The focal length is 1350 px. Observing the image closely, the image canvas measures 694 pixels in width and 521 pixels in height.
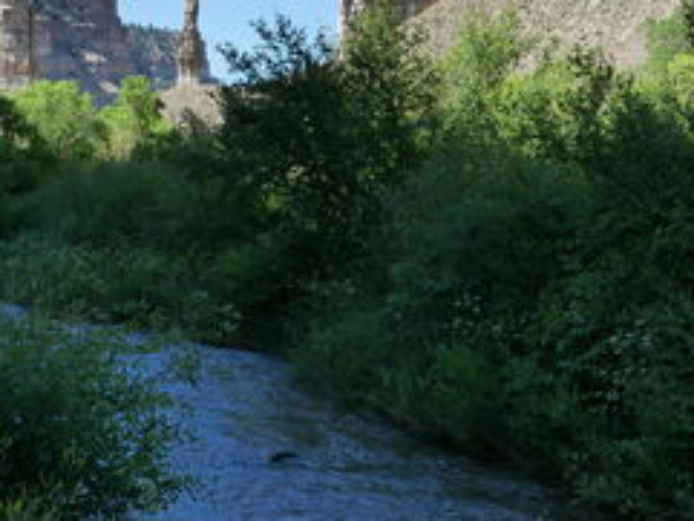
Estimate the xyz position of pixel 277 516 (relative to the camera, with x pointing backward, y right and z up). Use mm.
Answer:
(-11790, -586, -2182)

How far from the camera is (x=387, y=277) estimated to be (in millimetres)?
20938

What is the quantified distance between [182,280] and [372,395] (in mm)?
8981

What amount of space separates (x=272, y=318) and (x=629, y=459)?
515 inches

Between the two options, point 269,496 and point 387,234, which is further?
point 387,234

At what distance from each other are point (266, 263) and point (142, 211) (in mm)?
9065

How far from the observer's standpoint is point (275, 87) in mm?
25653

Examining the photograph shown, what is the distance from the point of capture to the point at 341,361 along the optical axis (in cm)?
1856

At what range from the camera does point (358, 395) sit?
18.1 metres

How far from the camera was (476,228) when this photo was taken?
16792mm

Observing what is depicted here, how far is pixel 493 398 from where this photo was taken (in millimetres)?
14663

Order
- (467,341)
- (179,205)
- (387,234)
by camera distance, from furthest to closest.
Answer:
(179,205) > (387,234) > (467,341)

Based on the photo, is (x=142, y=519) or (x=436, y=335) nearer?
(x=142, y=519)

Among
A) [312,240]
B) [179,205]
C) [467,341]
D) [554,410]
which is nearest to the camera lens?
[554,410]

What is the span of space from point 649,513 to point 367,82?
49.6 feet

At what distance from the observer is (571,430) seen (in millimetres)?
13423

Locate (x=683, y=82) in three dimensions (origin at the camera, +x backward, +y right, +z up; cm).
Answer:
(-2581, 651, 345)

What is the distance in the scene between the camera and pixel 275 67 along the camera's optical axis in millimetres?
26138

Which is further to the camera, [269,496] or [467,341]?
[467,341]

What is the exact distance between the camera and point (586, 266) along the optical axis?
1525 cm

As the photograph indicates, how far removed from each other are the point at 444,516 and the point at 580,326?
2.98 m

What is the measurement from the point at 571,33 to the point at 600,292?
2123 inches

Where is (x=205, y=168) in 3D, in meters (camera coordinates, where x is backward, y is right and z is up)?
(-27.05, -2.81, 1.85)
